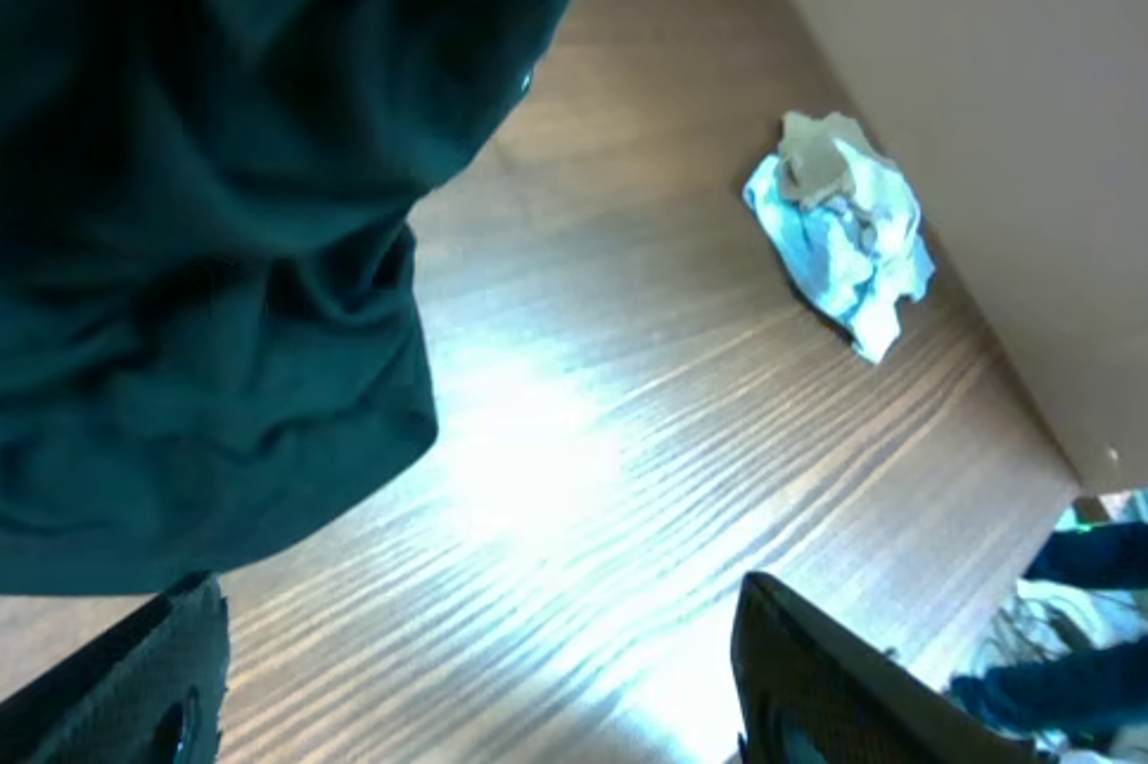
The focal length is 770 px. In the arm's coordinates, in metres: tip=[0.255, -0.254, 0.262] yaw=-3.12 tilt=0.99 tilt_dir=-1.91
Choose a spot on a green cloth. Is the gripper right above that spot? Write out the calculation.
Green cloth: pixel (103, 368)
Spot straight below the gripper: (169, 670)
Offset right in the image ≈ -0.050 m
Offset up in the image ≈ 0.122 m
Image right, in the arm's axes = (cos(yaw), sin(yaw)) = (cos(-3.12), sin(-3.12)) = (-1.000, -0.022)
Image up, in the arm's axes = (-sin(yaw), cos(yaw)) = (0.022, -1.000)
Move = offset right × image right + offset up × image up = -0.050 × (-1.000, -0.022) + 0.122 × (0.022, -1.000) = (0.053, -0.121) m
New position = tip + move = (0.255, -0.254) + (0.053, -0.121) = (0.308, -0.375) m
Distance to move = √(0.053² + (-0.121)²) = 0.132 m
Lined up (within 0.02 m)? 0.132 ≥ 0.02, so no
